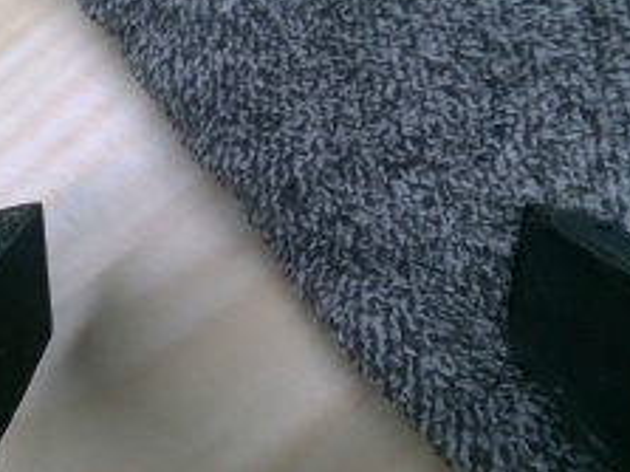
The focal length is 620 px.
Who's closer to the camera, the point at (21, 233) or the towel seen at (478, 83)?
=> Going with the point at (21, 233).
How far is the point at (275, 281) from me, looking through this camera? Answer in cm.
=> The depth is 10.9 centimeters.
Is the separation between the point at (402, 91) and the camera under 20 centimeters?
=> Yes.
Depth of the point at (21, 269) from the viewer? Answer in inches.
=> Around 3.1 inches.
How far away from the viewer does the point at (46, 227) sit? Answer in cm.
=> 11.0 centimeters or so.
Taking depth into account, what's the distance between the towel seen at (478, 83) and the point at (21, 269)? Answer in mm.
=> It comes to 76 millimeters.
